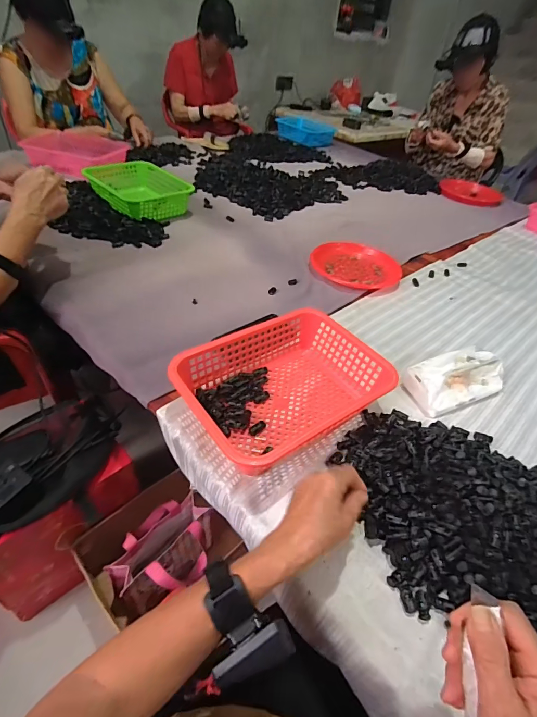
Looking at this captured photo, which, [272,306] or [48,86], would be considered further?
[48,86]

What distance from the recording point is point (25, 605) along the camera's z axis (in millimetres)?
735

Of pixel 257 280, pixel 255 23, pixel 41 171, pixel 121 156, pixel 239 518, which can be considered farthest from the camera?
pixel 255 23

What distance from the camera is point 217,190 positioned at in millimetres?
1200

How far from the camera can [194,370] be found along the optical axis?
1.888 feet

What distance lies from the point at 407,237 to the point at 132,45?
1.703 m

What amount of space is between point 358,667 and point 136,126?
166.9 centimetres

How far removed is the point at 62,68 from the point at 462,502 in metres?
1.735

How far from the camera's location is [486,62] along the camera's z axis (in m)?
1.394

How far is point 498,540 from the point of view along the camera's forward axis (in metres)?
0.436

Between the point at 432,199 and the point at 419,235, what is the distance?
1.160 ft

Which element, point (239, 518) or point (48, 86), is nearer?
point (239, 518)

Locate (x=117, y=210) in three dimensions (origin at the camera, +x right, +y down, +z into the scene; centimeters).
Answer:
(-39.9, -39.1, 100.1)

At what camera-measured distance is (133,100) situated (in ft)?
6.411

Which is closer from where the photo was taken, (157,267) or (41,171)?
(41,171)

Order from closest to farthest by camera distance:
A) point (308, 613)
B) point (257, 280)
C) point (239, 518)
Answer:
point (308, 613) < point (239, 518) < point (257, 280)

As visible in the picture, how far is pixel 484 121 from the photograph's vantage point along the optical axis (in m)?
1.511

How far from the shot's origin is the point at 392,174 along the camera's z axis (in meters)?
1.490

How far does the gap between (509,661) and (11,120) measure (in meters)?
1.794

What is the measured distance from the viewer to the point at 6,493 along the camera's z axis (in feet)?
2.024

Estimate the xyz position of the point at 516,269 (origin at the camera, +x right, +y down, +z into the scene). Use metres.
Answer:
(0.697, -0.251, 1.064)

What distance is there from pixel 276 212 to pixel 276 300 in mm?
438

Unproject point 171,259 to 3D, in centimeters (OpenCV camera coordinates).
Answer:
(-22.6, -23.2, 88.7)
